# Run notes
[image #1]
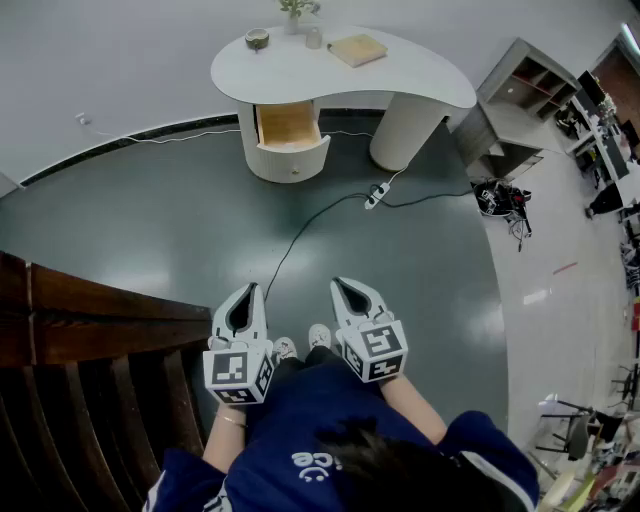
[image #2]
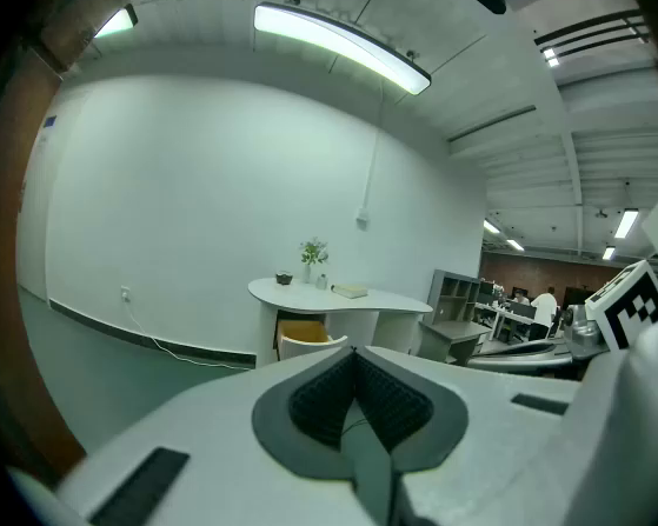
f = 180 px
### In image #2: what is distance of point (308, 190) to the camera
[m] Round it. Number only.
1.3

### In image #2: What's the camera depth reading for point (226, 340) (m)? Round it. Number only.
1.2

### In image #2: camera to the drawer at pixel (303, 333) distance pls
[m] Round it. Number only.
0.9

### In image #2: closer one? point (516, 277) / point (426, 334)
point (426, 334)

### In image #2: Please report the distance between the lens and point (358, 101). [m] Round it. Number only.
1.3

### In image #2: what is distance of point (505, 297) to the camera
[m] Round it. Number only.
3.1

